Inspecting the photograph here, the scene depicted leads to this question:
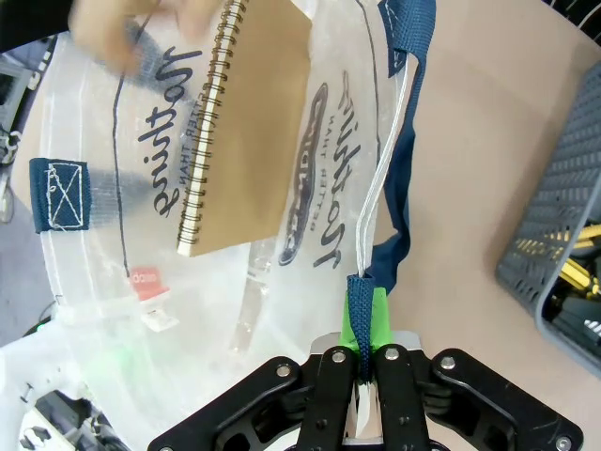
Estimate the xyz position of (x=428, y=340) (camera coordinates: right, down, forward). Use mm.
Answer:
(140, 111, 332)

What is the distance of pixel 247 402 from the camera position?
0.09 meters

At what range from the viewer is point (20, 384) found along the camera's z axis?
0.39 m

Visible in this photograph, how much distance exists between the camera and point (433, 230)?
0.33m

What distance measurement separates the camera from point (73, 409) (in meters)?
0.56

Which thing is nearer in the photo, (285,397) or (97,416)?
(285,397)

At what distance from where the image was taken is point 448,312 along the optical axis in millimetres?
328

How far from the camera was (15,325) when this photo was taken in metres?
1.42

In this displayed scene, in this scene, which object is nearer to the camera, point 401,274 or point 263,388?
point 263,388

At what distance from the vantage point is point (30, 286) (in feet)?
4.50

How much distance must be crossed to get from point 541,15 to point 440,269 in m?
0.35

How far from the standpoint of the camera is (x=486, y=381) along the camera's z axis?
81 millimetres

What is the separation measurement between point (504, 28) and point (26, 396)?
34.09 inches

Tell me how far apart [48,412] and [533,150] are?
3.387 feet

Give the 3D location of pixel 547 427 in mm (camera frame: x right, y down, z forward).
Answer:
(64, 48, 60)

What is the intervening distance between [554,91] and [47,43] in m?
1.83

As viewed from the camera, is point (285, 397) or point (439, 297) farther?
point (439, 297)

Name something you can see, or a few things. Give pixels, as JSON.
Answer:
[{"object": "navy strap", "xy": [404, 141]}, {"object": "cardboard cover", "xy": [249, 122]}]
